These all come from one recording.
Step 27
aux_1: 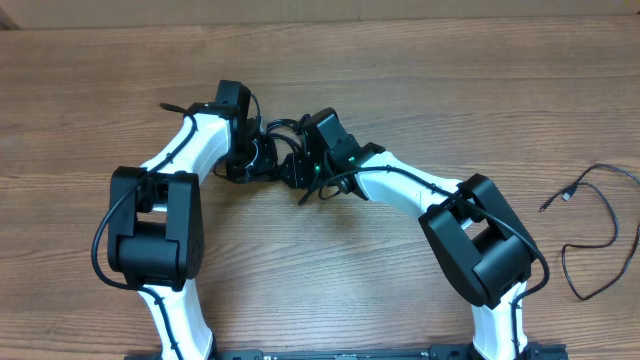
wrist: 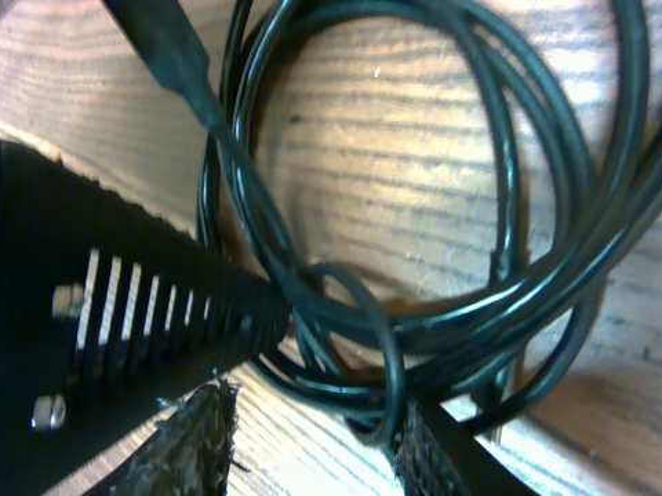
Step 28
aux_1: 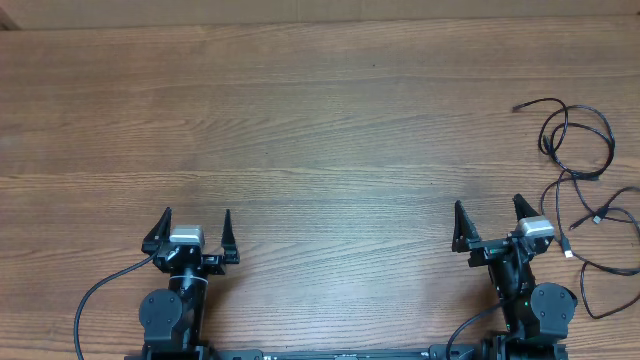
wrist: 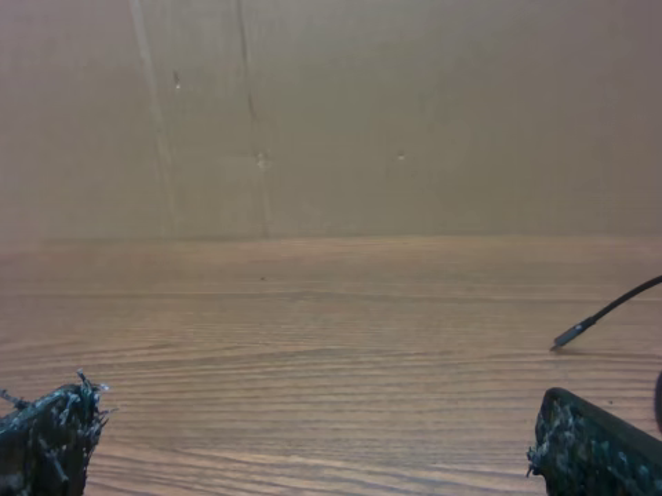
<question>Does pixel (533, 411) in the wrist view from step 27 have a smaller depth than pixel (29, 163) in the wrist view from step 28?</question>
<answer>Yep</answer>
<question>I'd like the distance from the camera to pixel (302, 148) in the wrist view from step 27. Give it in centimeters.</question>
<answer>13.6 centimetres</answer>
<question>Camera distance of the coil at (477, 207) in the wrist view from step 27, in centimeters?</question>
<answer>10.9 centimetres</answer>
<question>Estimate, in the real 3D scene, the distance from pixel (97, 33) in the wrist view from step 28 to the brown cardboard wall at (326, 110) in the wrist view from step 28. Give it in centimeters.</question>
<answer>31.8 centimetres</answer>
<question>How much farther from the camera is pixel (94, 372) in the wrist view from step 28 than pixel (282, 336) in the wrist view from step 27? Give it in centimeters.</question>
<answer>27.2 centimetres</answer>
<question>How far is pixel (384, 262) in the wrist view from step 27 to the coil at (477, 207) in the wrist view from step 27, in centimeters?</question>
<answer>2.8 centimetres</answer>
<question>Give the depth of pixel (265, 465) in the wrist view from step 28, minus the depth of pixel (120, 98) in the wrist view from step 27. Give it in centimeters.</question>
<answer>11.6 centimetres</answer>
